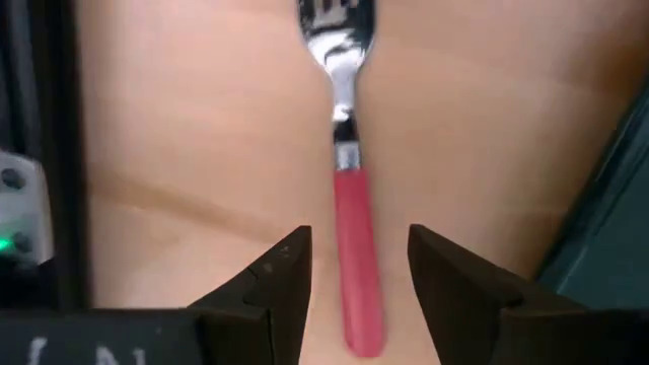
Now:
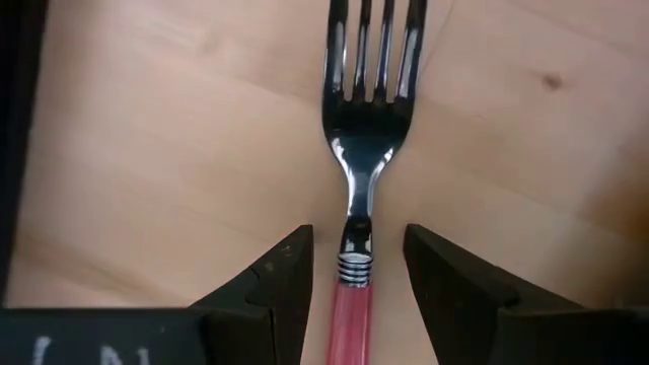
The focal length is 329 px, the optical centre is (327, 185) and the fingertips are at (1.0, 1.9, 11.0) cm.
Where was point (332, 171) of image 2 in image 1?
[317, 78]
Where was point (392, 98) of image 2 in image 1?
[355, 5]
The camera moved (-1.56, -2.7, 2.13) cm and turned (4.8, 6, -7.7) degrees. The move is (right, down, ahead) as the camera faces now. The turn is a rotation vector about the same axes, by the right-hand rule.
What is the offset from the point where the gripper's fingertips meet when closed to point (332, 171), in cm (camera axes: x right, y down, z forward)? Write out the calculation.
In image 1: (317, 78)
Lens distortion: small
With the camera's turn undone = (317, 78) rotated by (-4.8, -6, 7.7) degrees = (295, 104)
Parallax in y = 104 - 171 = -67 px
Pixels from centre = 104 - 185 = -81 px
Depth = (focal length * move down - pixels from centre * move ahead) / parallax = (329 * (-2.7) - (-81) * 2.13) / (-67) = (-888.3 - (-172.53)) / (-67) = -715.77 / (-67) = 10.7 cm
Right of the camera = (x - centre x) * depth / focal length = (332 - 327) * 10.7 / 329 = 0.2 cm
Down from the camera = (y - centre y) * depth / focal length = (171 - 185) * 10.7 / 329 = -0.5 cm
Offset = (right, down, depth) - fingertips = (0.2, -0.5, 10.7) - (1.0, 1.9, 11.0) = (-0.8, -2.4, -0.3) cm
Between the fingers? no
